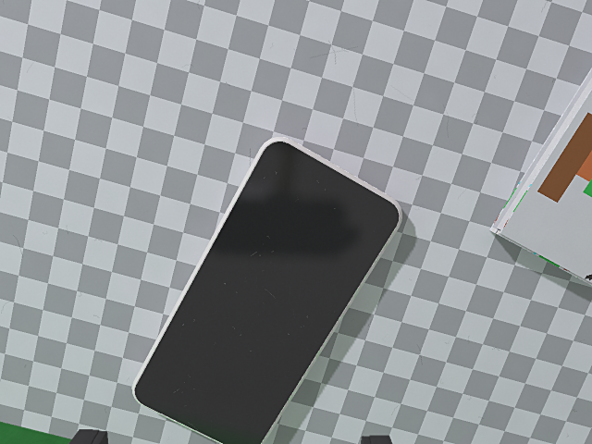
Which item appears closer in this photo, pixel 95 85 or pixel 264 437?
pixel 95 85

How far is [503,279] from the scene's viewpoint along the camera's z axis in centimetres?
22.5

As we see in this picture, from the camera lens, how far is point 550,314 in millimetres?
229

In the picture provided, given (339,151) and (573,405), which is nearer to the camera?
(339,151)

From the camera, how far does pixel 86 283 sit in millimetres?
225

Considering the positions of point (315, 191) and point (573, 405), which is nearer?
point (315, 191)

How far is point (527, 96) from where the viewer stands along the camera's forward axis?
20.8 cm

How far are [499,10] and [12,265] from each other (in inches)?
10.12

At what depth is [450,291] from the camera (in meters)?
0.227

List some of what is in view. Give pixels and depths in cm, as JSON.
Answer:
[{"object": "phone", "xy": [266, 294], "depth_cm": 21.8}]

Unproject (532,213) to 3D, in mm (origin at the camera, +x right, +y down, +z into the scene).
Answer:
(108, -4, 207)

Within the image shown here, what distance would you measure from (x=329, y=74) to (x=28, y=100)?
138 mm

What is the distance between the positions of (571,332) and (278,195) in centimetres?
16.4

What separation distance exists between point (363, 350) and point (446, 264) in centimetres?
6.0

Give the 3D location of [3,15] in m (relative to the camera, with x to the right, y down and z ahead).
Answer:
(-0.129, -0.091, 0.200)

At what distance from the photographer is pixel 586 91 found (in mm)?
203

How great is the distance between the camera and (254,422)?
23.2 centimetres

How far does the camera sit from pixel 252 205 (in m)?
0.209
